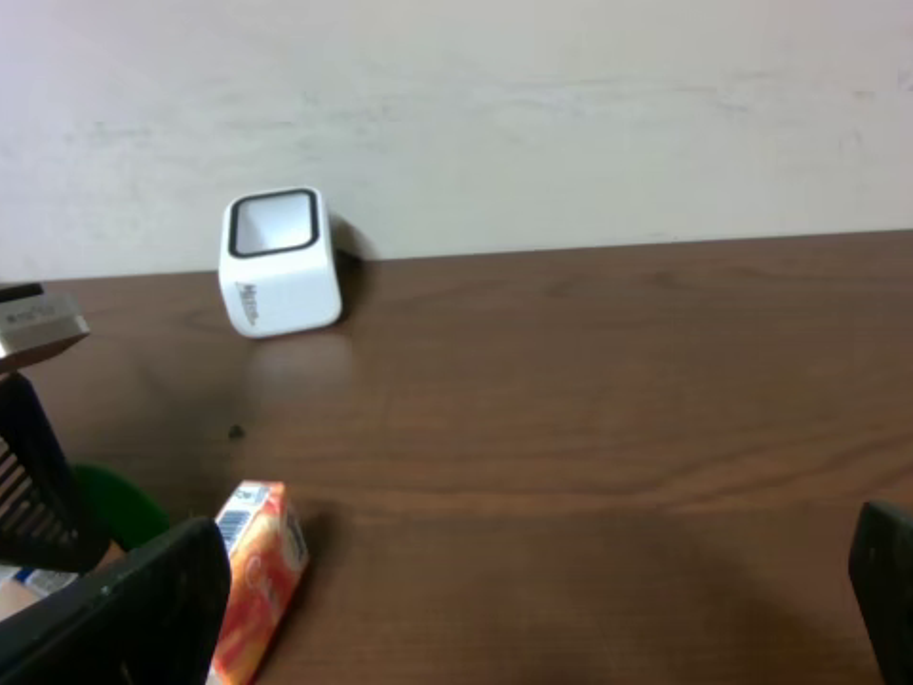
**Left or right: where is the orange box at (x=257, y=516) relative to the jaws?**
left

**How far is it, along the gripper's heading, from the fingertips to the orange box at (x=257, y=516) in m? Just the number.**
0.131

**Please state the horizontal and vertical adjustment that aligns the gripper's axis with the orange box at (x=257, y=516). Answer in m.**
0.114 to the left / 0.103 down

